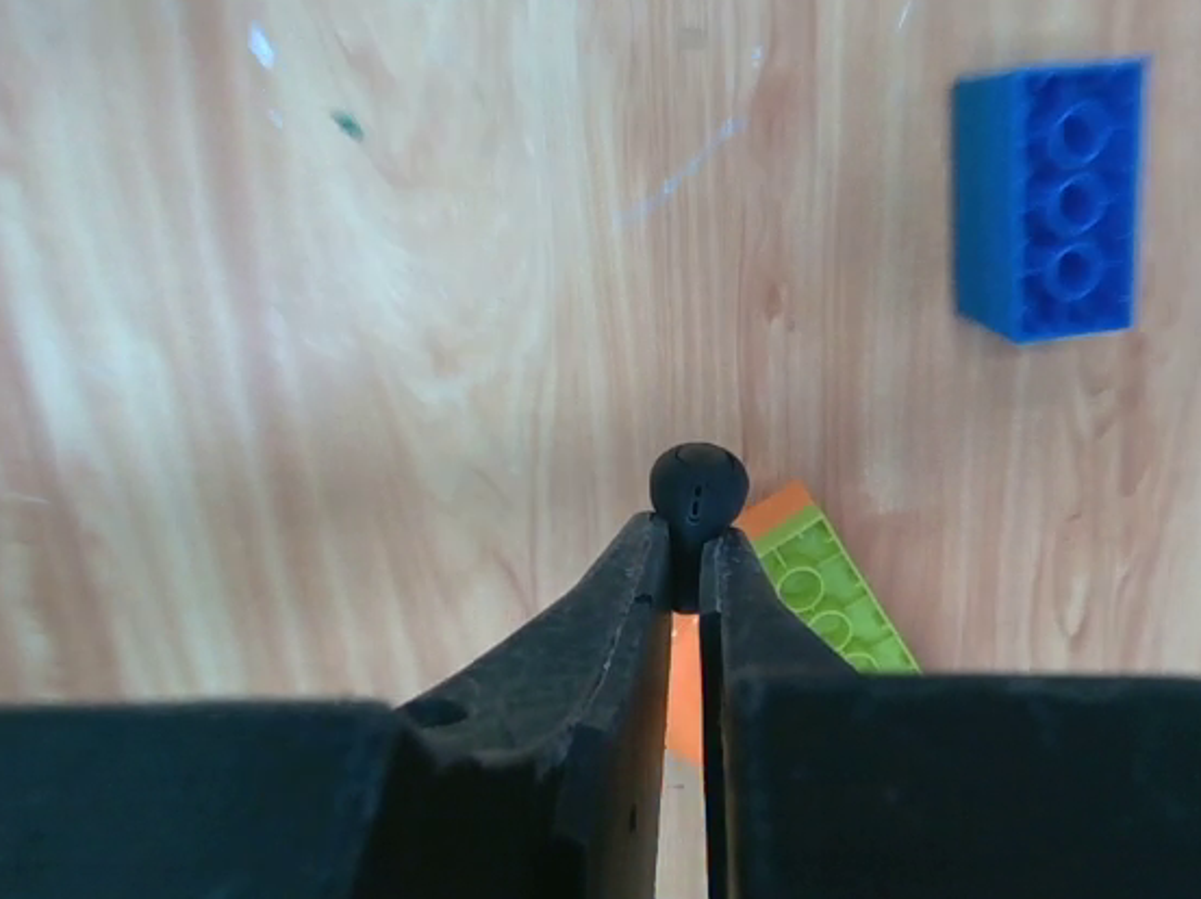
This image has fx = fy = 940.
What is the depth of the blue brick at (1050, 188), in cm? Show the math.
Real span ~ 6.4 cm
Edges: (1050, 66), (1050, 339)
Apparent span = 339 - 66 = 273 px
Depth = focal length * real span / apparent span = 940 * 6.4 / 273 = 22.0 cm
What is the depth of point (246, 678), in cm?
26.5
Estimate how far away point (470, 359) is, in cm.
24.9
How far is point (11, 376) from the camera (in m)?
0.23
